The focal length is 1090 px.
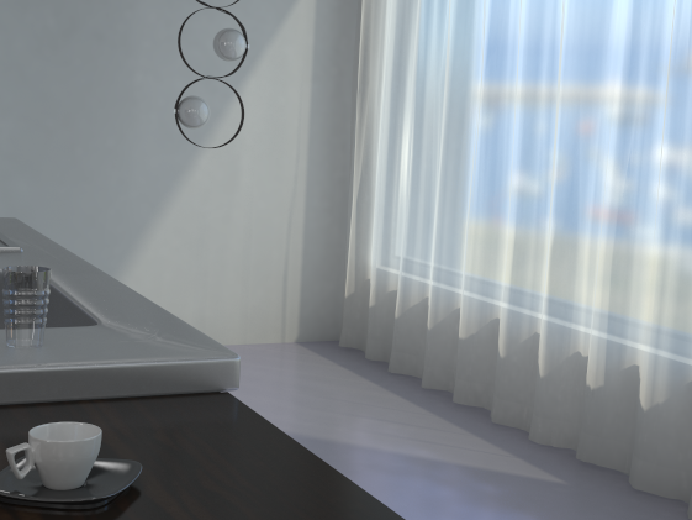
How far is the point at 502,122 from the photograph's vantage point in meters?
4.91

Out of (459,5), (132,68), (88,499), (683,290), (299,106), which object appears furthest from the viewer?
(299,106)

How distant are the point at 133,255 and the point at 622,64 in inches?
118

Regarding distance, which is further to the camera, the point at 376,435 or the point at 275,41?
the point at 275,41

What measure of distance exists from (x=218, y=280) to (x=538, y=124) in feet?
7.62

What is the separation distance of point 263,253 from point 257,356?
627 millimetres

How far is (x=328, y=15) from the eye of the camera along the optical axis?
248 inches

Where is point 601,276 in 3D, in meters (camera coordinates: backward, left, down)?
(-4.18, -0.99, 0.06)

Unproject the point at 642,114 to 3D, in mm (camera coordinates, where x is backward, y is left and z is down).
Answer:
(-4026, -1108, -545)

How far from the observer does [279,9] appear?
243 inches

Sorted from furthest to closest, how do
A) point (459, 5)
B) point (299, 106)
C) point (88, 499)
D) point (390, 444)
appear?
point (299, 106) → point (459, 5) → point (390, 444) → point (88, 499)

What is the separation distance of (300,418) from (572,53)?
6.37 ft

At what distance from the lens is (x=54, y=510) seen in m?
1.19

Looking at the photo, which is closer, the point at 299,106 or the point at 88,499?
the point at 88,499

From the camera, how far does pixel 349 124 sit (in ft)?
21.1

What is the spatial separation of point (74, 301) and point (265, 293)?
4.19 metres

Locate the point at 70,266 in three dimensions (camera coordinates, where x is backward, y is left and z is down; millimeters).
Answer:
(-2625, 646, 14)

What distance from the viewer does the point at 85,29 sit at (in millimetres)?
5733

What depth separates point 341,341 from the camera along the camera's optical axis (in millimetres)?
6284

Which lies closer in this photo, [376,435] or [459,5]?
[376,435]

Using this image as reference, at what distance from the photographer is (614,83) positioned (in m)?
4.18

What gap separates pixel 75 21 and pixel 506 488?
3330 mm

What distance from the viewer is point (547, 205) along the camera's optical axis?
4.63 m
